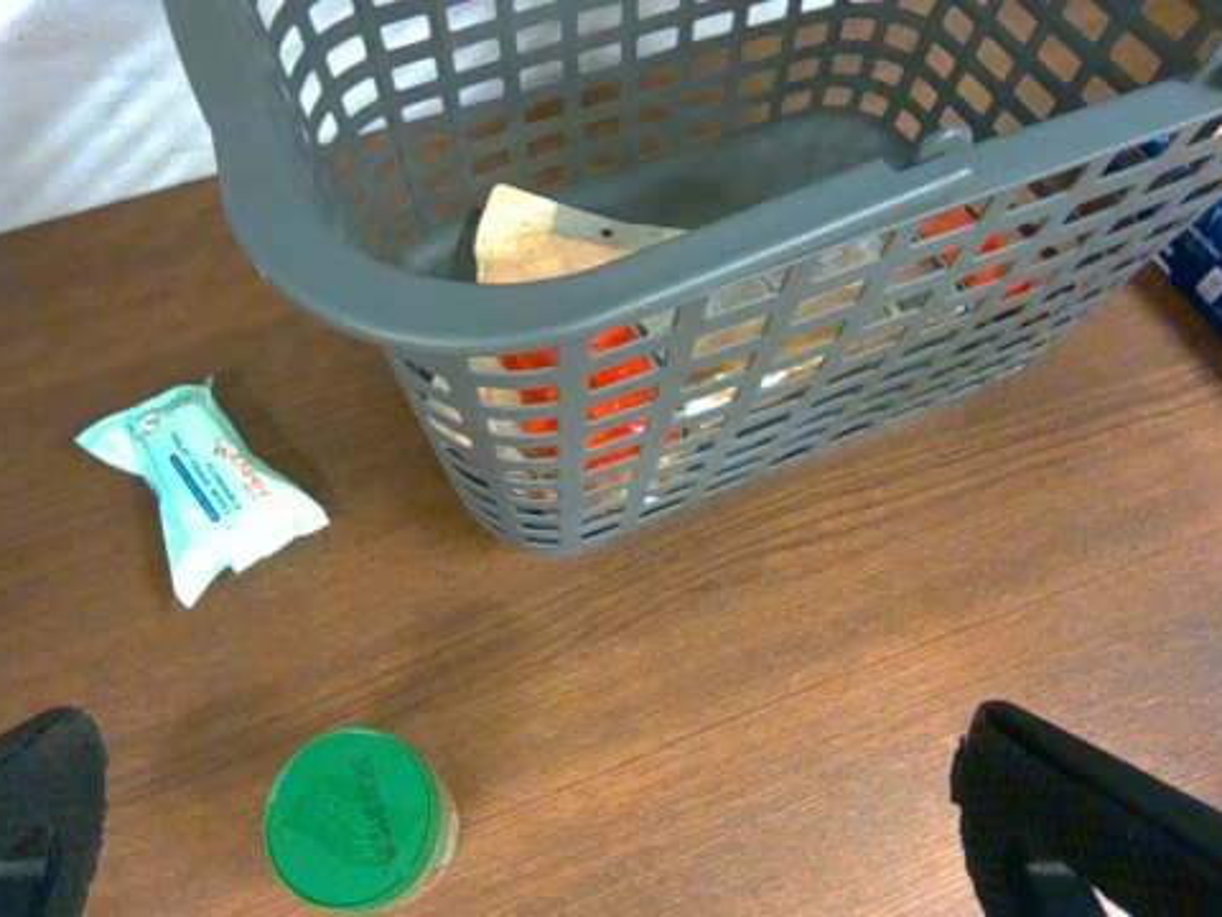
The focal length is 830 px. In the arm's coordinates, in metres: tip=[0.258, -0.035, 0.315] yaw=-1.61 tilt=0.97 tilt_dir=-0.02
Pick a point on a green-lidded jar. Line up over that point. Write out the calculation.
Green-lidded jar: pixel (362, 811)
Going straight down, the gripper lands at: (572, 881)
Offset right in the picture ≈ -0.080 m
Offset up in the picture ≈ 0.021 m
Picture right, in the arm's axes = (cos(yaw), sin(yaw)) = (cos(-1.61), sin(-1.61)) = (-0.039, -0.999)
Picture up, in the arm's axes = (-sin(yaw), cos(yaw)) = (0.999, -0.039)
Move = offset right × picture right + offset up × picture up = -0.080 × (-0.039, -0.999) + 0.021 × (0.999, -0.039) = (0.024, 0.079) m
Goal = tip + move = (0.258, -0.035) + (0.024, 0.079) = (0.282, 0.044) m
Distance to move = √(0.024² + 0.079²) = 0.083 m
Lined up to begin with (within 0.02 m)? 0.083 ≥ 0.02, so no
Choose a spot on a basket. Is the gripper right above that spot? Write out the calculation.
Basket: pixel (927, 164)
Going straight down, the gripper lands at: (572, 881)
Offset right in the picture ≈ 0.090 m
Offset up in the picture ≈ 0.147 m
Picture right, in the arm's axes = (cos(yaw), sin(yaw)) = (cos(-1.61), sin(-1.61)) = (-0.039, -0.999)
Picture up, in the arm's axes = (-sin(yaw), cos(yaw)) = (0.999, -0.039)
Move = offset right × picture right + offset up × picture up = 0.090 × (-0.039, -0.999) + 0.147 × (0.999, -0.039) = (0.143, -0.096) m
Goal = tip + move = (0.258, -0.035) + (0.143, -0.096) = (0.401, -0.131) m
Distance to move = √(0.143² + (-0.096)²) = 0.172 m
Lined up (within 0.02 m)? 0.172 ≥ 0.02, so no
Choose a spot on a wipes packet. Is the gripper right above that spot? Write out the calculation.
Wipes packet: pixel (238, 510)
Going straight down, the gripper lands at: (572, 881)
Offset right in the picture ≈ -0.178 m
Offset up in the picture ≈ 0.175 m
Picture right, in the arm's axes = (cos(yaw), sin(yaw)) = (cos(-1.61), sin(-1.61)) = (-0.039, -0.999)
Picture up, in the arm's axes = (-sin(yaw), cos(yaw)) = (0.999, -0.039)
Move = offset right × picture right + offset up × picture up = -0.178 × (-0.039, -0.999) + 0.175 × (0.999, -0.039) = (0.182, 0.171) m
Goal = tip + move = (0.258, -0.035) + (0.182, 0.171) = (0.440, 0.136) m
Distance to move = √(0.182² + 0.171²) = 0.250 m
Lined up (within 0.02 m)? 0.250 ≥ 0.02, so no
